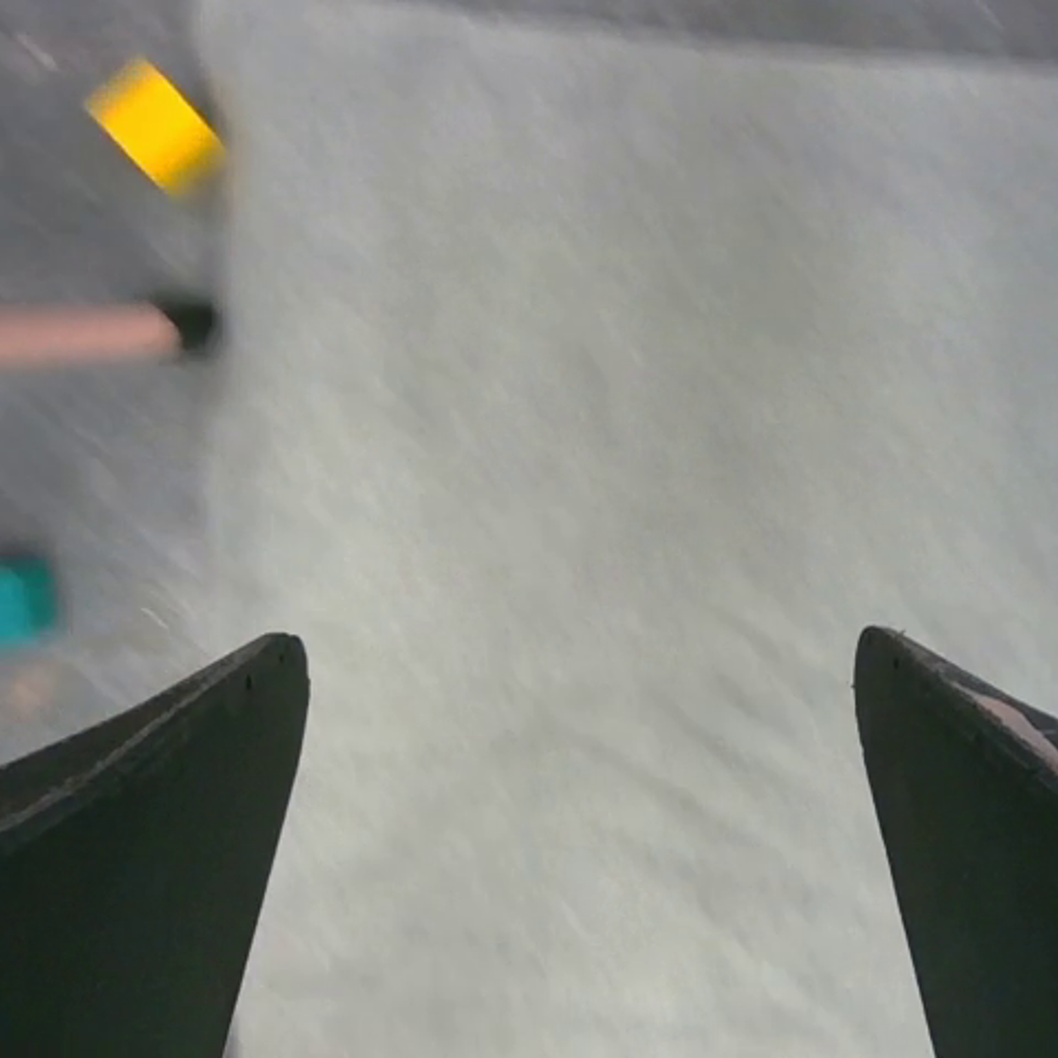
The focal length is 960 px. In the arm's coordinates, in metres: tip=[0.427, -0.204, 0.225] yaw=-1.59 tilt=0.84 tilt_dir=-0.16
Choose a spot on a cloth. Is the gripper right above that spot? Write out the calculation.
Cloth: at (757, 351)
Spot straight below the gripper: (493, 552)
Error right in the picture ~ 0.102 m
Error up in the picture ~ 0.075 m
Picture right, in the arm's axes = (cos(yaw), sin(yaw)) = (cos(-1.59), sin(-1.59)) = (-0.019, -1.000)
Picture up, in the arm's axes = (-sin(yaw), cos(yaw)) = (1.000, -0.019)
Move = error right * picture right + error up * picture up = 0.102 * (-0.019, -1.000) + 0.075 * (1.000, -0.019) = (0.073, -0.103) m
New position = tip + move = (0.427, -0.204) + (0.073, -0.103) = (0.500, -0.307) m
Length of the move = sqrt(0.073**2 + (-0.103)**2) = 0.126 m
Lined up (within 0.02 m)? 0.126 >= 0.02, so no
